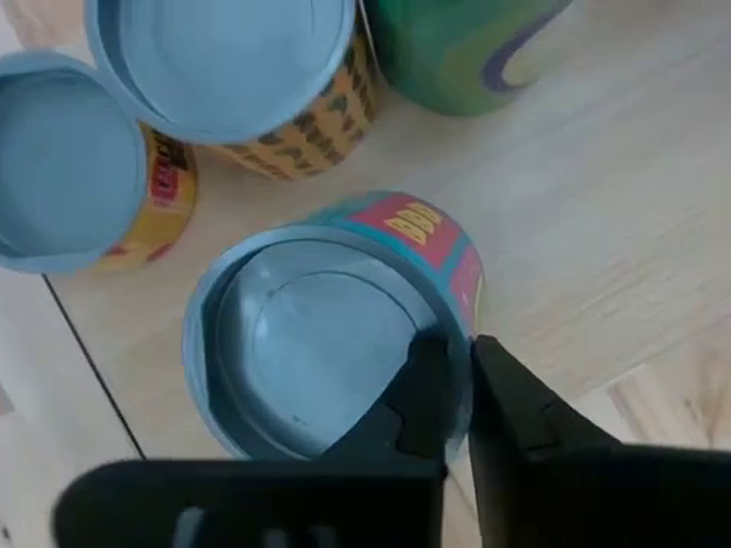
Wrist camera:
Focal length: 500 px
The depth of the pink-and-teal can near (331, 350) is 11 cm.
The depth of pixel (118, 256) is 16 cm.
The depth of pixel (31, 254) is 15 cm.
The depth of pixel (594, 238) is 16 cm.
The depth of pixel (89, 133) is 15 cm.
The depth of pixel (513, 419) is 7 cm.
